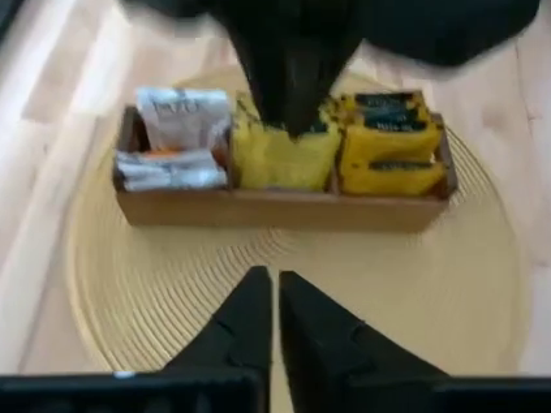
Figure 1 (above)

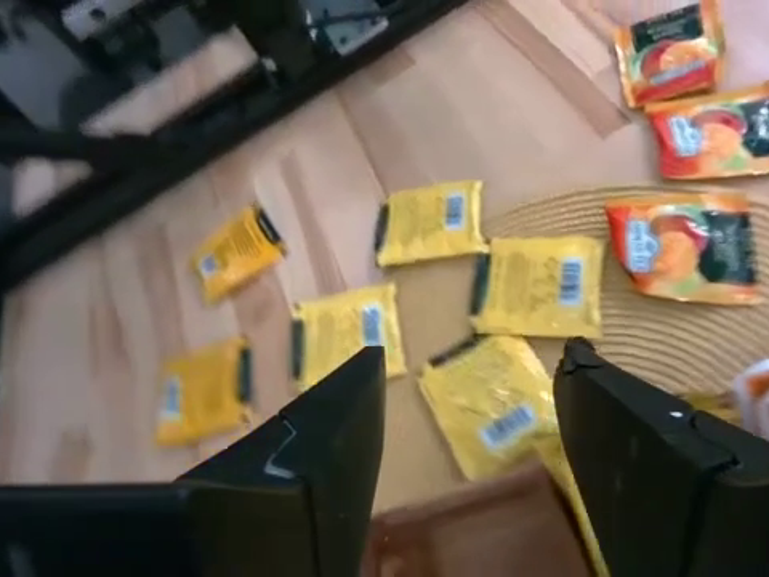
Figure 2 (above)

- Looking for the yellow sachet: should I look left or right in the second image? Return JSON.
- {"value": "right"}
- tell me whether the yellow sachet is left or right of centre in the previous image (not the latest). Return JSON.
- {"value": "right"}
